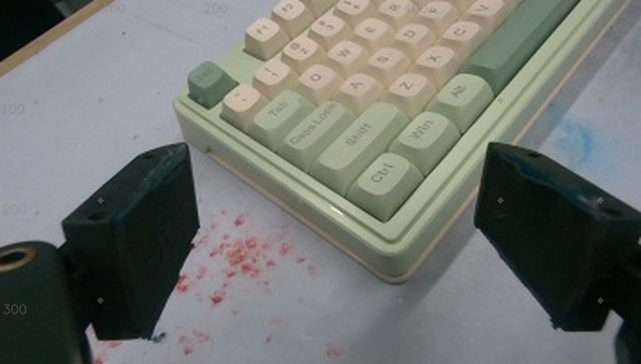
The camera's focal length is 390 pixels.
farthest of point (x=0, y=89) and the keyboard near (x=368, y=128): point (x=0, y=89)
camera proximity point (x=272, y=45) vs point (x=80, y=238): point (x=80, y=238)
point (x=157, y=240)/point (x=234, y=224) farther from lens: point (x=234, y=224)
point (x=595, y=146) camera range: 15.3 centimeters
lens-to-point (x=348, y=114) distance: 15.7 centimeters
